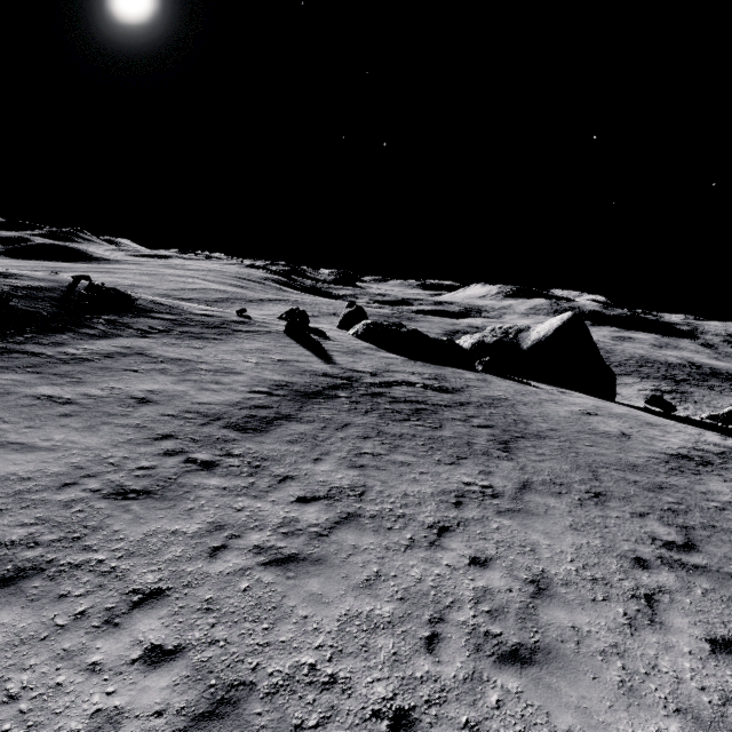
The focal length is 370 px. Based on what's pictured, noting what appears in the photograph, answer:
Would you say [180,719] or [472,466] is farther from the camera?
[472,466]

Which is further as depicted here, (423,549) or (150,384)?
(150,384)

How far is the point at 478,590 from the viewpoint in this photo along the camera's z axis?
6.87 m

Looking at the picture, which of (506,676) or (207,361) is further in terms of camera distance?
(207,361)

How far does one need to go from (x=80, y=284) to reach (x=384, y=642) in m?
31.8

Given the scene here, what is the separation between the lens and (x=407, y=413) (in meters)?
15.4

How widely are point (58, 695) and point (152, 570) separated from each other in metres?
1.97

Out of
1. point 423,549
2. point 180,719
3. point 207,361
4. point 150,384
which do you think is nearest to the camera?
point 180,719

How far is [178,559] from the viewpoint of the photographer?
261 inches

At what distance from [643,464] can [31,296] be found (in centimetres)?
3250

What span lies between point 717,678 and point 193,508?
978 cm

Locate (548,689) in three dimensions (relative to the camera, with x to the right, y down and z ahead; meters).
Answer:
(2.63, 4.67, 5.29)

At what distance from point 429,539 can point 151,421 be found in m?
9.20

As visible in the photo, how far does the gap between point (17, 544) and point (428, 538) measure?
7731mm

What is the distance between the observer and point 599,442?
604 inches

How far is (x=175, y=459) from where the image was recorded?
32.1 ft

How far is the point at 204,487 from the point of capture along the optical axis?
8.77 meters

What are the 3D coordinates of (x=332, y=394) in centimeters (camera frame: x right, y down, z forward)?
(-151, 125, 1633)

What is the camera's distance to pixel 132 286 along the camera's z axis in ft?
256

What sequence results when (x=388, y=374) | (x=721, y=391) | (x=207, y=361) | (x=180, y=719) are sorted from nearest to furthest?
(x=180, y=719)
(x=207, y=361)
(x=388, y=374)
(x=721, y=391)

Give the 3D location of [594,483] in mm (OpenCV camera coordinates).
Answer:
(7311, 3756, 11727)

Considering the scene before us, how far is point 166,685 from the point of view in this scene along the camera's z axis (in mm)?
4668

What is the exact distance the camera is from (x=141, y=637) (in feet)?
17.1
